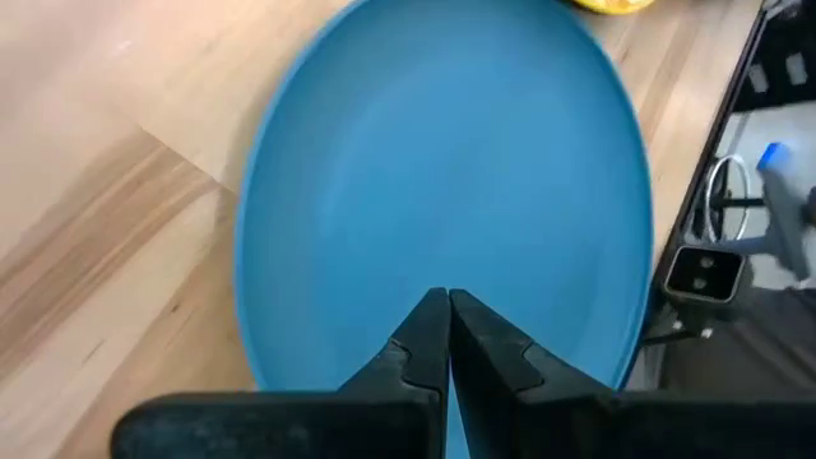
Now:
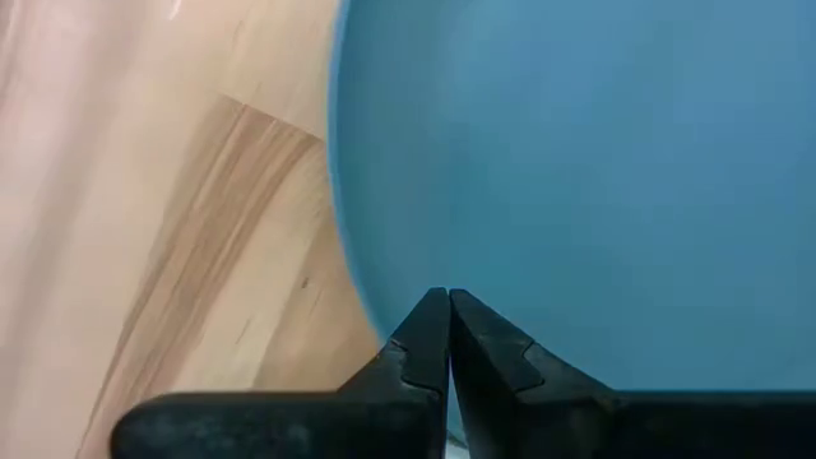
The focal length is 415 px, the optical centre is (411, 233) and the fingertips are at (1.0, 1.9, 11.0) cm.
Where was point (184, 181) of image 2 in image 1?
[76, 192]
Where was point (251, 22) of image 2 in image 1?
[186, 81]
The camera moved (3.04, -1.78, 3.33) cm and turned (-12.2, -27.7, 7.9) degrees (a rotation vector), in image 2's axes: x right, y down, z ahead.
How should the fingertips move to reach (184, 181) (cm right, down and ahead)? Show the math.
In image 1: (76, 192)
Lens distortion: small
With the camera's turn undone = (76, 192) rotated by (12.2, 27.7, -7.9) degrees = (316, 143)
Parallax in x = 316 - 184 = 132 px
Pixels from centre = 316 - 411 = -95 px
Depth = (focal length × move right - pixels from centre × move ahead) / parallax = (415 × 3.04 - (-95) × 3.33) / 132 = (1261.6 - (-316.35)) / 132 = 1577.95 / 132 = 12.0 cm
Right of the camera = (x - centre x) × depth / focal length = (184 - 411) × 12.0 / 415 = -6.6 cm
Down from the camera = (y - centre y) × depth / focal length = (181 - 233) × 12.0 / 415 = -1.5 cm
From the fingertips = (right, down, depth) - fingertips = (-6.6, -1.5, 12.0) - (1.0, 1.9, 11.0) = (-7.6, -3.4, 1.0) cm
Between the fingers? no
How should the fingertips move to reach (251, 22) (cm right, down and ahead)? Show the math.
In image 1: (186, 81)
Lens distortion: small
With the camera's turn undone = (186, 81) rotated by (12.2, 27.7, -7.9) degrees = (373, 19)
Parallax in x = 373 - 251 = 122 px
Pixels from centre = 373 - 411 = -38 px
Depth = (focal length × move right - pixels from centre × move ahead) / parallax = (415 × 3.04 - (-38) × 3.33) / 122 = (1261.6 - (-126.54)) / 122 = 1388.14 / 122 = 11.4 cm
Right of the camera = (x - centre x) × depth / focal length = (251 - 411) × 11.4 / 415 = -4.4 cm
Down from the camera = (y - centre y) × depth / focal length = (22 - 233) × 11.4 / 415 = -5.8 cm
From the fingertips = (right, down, depth) - fingertips = (-4.4, -5.8, 11.4) - (1.0, 1.9, 11.0) = (-5.4, -7.7, 0.4) cm
Between the fingers? no
